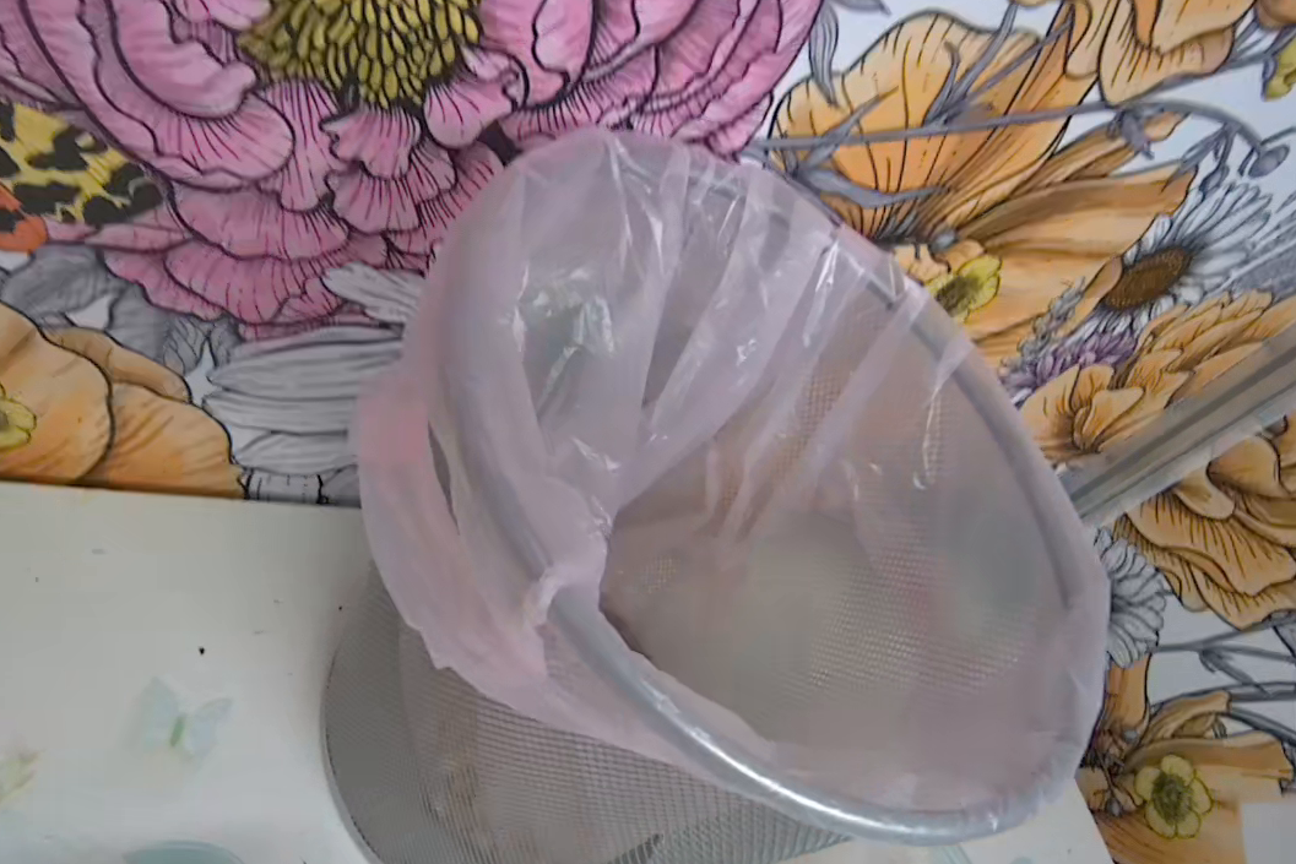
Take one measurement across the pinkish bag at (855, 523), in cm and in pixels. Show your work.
True size ≈ 25.7 cm
Opposite edges: (404, 351), (1105, 618)
Size in pixels = √((1105 − 404)² + (618 − 351)²) = 750 px
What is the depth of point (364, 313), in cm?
40.5
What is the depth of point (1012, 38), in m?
0.363
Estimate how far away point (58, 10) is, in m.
0.270
